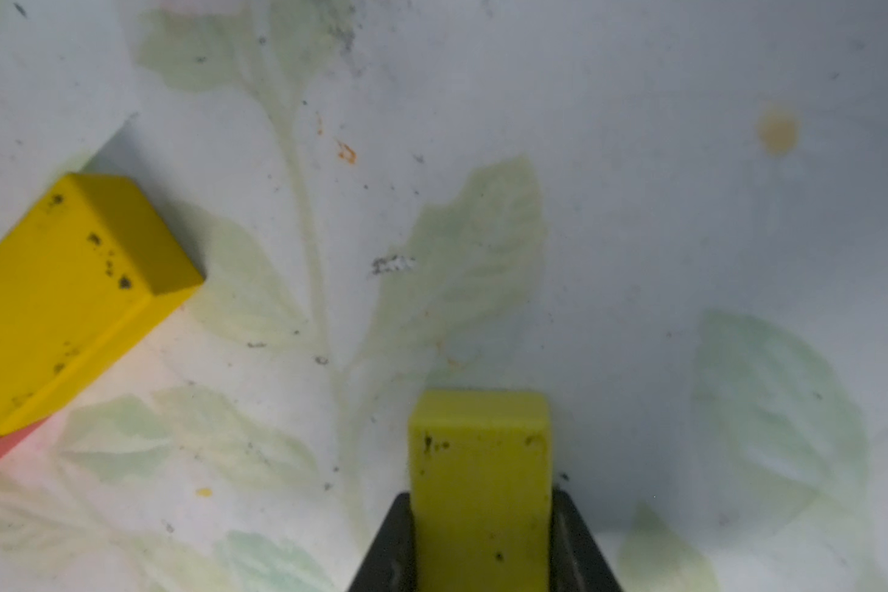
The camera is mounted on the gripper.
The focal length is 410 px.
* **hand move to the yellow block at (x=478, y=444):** right 2 mm, up 24 mm, back 5 mm
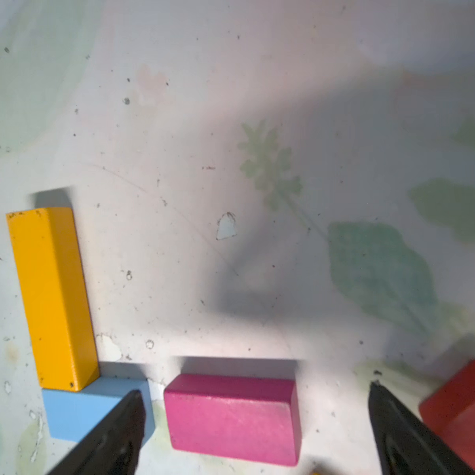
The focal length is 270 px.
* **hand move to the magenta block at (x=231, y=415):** left 7 mm, down 26 mm, forward 10 mm
